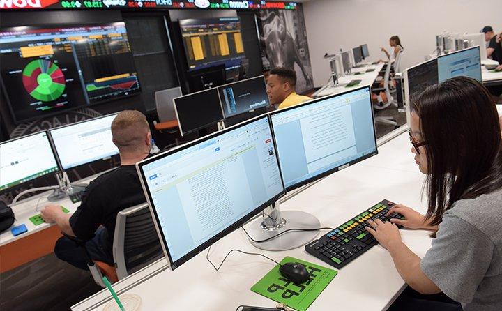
[INFO] grip width for the computer mouse: 0.06 m
[INFO] dist the computer mouse at 294,272 to the monitor stand at 281,225: 0.38 m
[INFO] the computer monitor at 211,187 longest visible dimension: 0.50 m
[INFO] the computer mouse maximum length: 0.11 m
